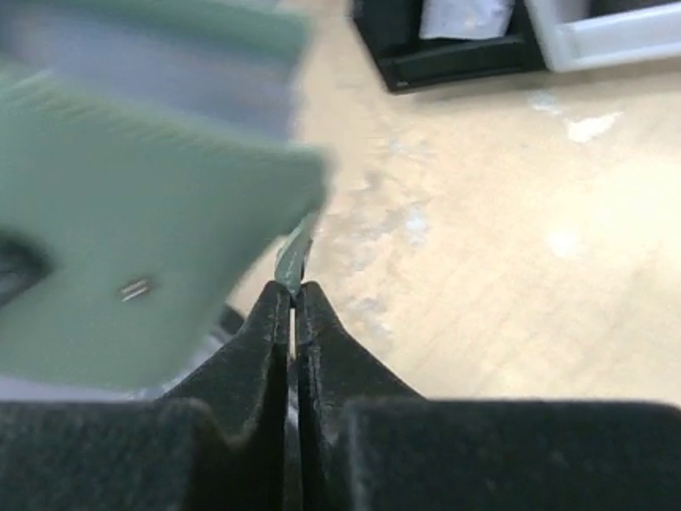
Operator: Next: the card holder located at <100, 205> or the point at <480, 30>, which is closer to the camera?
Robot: Should be the card holder located at <100, 205>.
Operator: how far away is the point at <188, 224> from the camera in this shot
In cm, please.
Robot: It's roughly 12.5 cm from the lens.
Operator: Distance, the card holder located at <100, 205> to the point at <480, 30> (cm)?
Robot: That's roughly 35.7 cm.
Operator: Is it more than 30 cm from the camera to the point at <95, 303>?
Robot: no
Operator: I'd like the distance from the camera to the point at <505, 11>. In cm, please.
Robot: The depth is 40.4 cm.
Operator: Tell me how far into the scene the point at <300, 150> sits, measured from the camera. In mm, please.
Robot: The depth is 119 mm.
